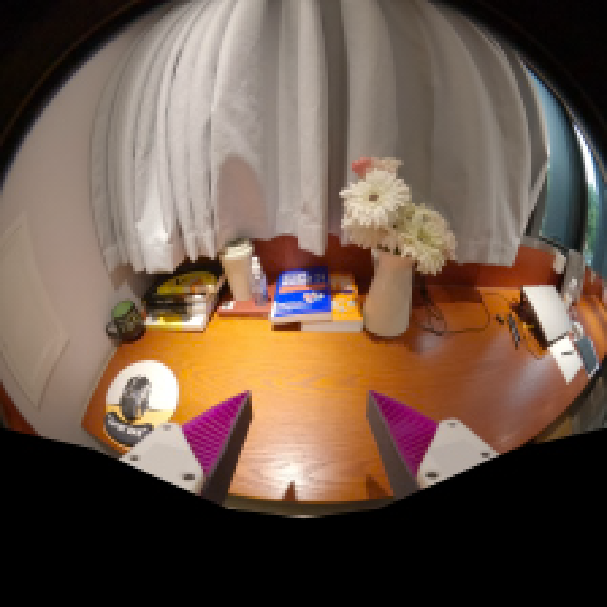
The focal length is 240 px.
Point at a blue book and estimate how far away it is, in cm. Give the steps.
Location: (302, 296)
Edges: (275, 297), (329, 293)
Size in the image = √((329 − 275)² + (297 − 293)²) = 54 px
True size ≈ 14.1 cm
Depth = focal length × true size / size in the image = 240 × 14.1 / 54 = 62.7 cm
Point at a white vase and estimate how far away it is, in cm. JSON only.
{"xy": [386, 310], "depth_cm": 52.0}
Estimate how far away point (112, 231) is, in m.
0.477
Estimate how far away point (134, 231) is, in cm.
42.8
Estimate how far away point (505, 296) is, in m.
0.663
